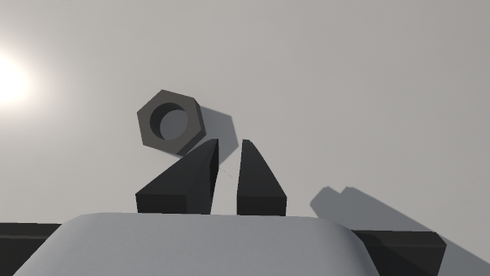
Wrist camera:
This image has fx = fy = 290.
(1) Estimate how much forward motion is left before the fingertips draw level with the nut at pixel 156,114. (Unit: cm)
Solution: 5.1cm
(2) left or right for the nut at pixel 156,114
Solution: left
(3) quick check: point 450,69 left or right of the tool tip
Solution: right
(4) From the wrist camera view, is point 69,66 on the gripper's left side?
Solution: yes
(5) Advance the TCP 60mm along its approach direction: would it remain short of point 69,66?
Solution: yes
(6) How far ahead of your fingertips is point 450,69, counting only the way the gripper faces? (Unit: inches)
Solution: 3.0in
